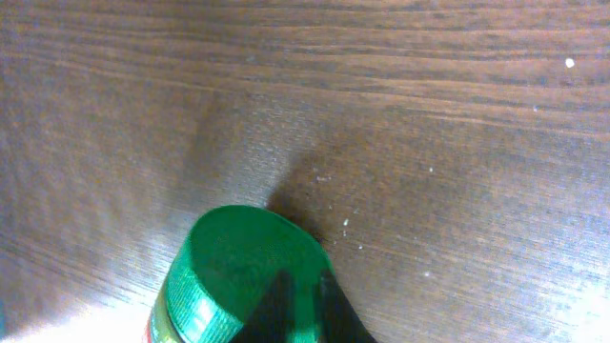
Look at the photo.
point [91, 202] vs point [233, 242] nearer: point [233, 242]
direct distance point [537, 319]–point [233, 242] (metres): 0.122
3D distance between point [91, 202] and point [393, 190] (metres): 0.207
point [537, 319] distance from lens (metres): 0.120
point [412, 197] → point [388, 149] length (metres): 0.023
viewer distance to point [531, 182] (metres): 0.112
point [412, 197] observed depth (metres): 0.130
